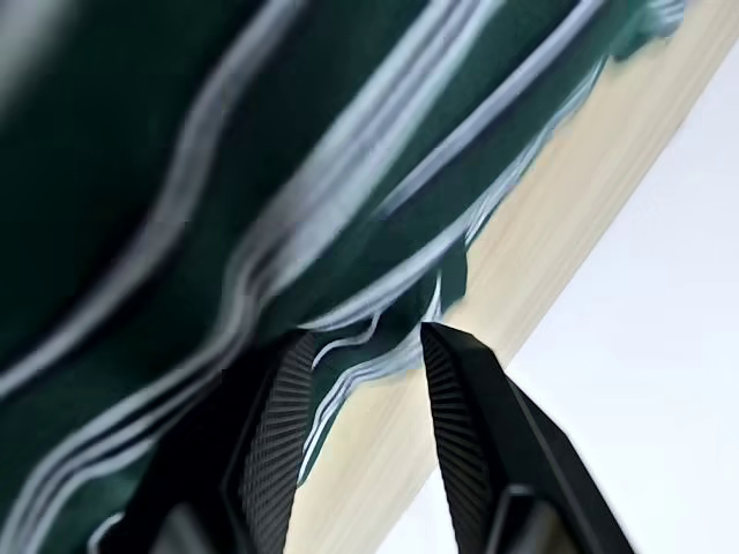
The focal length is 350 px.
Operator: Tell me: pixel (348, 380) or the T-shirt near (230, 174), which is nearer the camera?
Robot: T-shirt near (230, 174)
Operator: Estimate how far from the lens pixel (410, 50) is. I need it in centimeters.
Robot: 7.9
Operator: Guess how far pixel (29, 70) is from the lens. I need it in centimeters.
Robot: 4.4
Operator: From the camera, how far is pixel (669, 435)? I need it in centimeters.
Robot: 52.1
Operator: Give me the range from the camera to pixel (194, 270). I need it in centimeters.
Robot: 7.2
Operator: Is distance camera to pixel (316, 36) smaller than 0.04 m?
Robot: No
